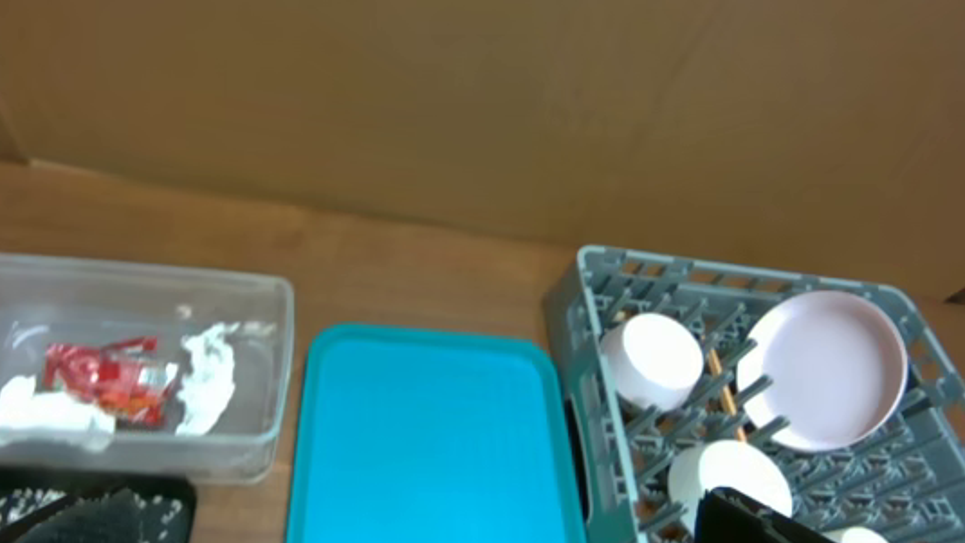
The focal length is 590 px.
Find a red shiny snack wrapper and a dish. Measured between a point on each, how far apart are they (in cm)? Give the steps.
Red shiny snack wrapper: at (114, 374), depth ≈ 60.2 cm
Dish: at (827, 352), depth ≈ 67.7 cm
Difference across the image ≈ 79.1 cm
Depth difference = 67.7 − 60.2 = 7.5 cm
Straight-line distance = √(difference across the image² + depth difference²) = √(79.1² + 7.5²) = 79.5 cm
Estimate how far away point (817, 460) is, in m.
0.715
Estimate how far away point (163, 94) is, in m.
0.710
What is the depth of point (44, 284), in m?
0.599
